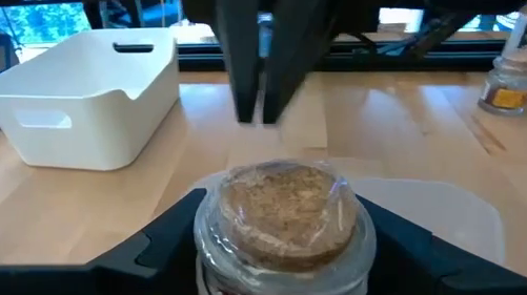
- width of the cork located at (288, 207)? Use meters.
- around 0.030 meters
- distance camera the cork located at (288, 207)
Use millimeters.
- around 76 millimeters
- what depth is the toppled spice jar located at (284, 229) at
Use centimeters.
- around 7.2 centimeters
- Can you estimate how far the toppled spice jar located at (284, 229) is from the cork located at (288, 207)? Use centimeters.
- around 0.6 centimeters
